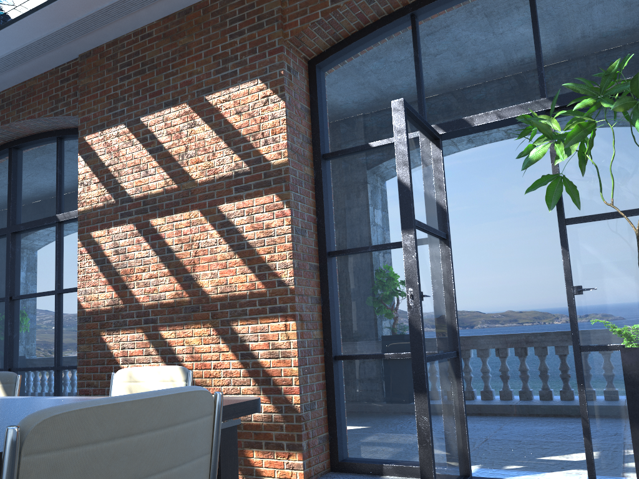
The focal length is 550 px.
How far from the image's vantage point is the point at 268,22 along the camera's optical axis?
4446 millimetres

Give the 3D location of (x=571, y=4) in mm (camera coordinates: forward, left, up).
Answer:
(3784, -1723, 1763)

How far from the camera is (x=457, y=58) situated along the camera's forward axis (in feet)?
13.6

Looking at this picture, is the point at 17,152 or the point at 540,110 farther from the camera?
the point at 17,152

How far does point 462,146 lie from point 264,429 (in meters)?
5.26

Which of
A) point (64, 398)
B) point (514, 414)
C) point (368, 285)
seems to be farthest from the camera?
point (514, 414)

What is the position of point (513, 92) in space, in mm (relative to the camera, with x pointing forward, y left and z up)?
(3916, -1377, 1197)

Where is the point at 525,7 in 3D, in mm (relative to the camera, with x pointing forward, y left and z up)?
(3930, -1466, 1804)

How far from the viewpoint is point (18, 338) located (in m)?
6.44

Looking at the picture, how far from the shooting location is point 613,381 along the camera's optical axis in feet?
11.3

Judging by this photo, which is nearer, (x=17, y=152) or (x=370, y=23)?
(x=370, y=23)

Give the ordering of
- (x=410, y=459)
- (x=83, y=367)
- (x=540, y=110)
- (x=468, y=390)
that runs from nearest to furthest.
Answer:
(x=540, y=110)
(x=410, y=459)
(x=83, y=367)
(x=468, y=390)

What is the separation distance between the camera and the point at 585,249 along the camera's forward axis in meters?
3.60

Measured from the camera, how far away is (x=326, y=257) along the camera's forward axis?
444 cm

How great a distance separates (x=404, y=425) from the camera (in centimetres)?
408

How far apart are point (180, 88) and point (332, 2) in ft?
5.07

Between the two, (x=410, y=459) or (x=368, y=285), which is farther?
(x=368, y=285)

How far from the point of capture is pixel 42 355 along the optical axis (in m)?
6.19

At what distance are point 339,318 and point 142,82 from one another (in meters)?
2.85

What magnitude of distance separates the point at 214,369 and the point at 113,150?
2350 millimetres

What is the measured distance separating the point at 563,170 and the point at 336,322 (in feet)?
6.55

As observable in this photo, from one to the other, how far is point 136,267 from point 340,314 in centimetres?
189

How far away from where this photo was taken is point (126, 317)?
492 cm
